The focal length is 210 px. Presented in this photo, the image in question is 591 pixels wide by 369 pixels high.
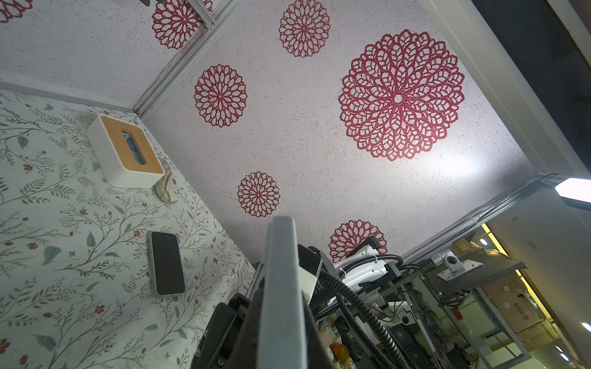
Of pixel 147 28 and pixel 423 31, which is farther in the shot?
pixel 423 31

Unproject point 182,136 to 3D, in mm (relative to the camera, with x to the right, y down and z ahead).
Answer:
(-381, -173, 827)

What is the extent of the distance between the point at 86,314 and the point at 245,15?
2.818 ft

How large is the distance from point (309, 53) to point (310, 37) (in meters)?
0.047

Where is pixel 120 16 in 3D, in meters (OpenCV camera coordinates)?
(-0.400, -0.399, 0.527)

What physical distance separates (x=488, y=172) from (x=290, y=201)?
0.679m

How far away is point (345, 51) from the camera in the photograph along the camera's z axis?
69.1 centimetres

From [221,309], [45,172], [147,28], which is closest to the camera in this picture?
[221,309]

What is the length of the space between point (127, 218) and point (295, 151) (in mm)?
540

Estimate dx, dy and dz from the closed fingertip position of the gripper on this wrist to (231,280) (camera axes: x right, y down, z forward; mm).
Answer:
(-145, 233, 548)

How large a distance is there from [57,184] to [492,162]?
1187 mm

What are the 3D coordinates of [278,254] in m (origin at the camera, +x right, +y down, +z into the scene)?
(0.000, 0.024, 0.074)

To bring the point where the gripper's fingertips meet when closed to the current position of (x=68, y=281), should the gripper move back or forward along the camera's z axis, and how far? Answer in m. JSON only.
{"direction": "forward", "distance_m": 0.240}

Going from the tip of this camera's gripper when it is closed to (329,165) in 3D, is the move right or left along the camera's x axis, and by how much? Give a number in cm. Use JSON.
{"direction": "right", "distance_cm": 18.9}

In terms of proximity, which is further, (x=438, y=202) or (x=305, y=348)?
(x=438, y=202)

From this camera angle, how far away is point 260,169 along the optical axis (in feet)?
2.629

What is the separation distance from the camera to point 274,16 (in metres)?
0.705

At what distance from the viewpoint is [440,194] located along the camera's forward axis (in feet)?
2.386

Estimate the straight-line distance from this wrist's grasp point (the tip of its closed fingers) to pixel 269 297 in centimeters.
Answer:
3.4

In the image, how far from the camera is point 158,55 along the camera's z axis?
70.2cm

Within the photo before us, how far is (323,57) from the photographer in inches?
27.70

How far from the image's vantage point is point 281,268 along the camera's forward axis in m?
0.071

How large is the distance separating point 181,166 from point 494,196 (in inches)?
45.08

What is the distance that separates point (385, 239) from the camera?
0.779 metres

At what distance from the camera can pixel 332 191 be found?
2.546ft

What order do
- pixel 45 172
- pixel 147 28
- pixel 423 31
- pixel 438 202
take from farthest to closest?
pixel 438 202 → pixel 423 31 → pixel 147 28 → pixel 45 172

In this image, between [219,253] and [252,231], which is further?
[252,231]
